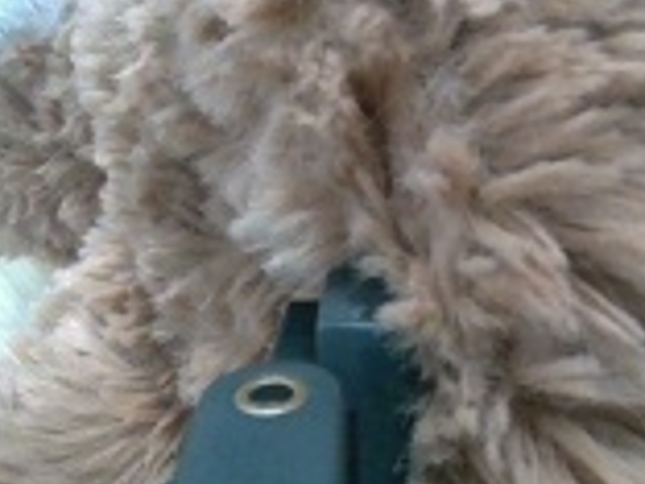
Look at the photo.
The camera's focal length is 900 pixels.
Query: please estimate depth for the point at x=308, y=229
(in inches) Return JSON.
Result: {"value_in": 3.4}
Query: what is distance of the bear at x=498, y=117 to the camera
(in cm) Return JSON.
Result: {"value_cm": 7.5}
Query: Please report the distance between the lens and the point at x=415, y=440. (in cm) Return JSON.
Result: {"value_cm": 7.9}
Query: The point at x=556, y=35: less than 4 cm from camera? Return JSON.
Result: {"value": false}
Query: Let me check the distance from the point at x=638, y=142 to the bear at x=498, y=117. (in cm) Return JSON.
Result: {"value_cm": 1.2}
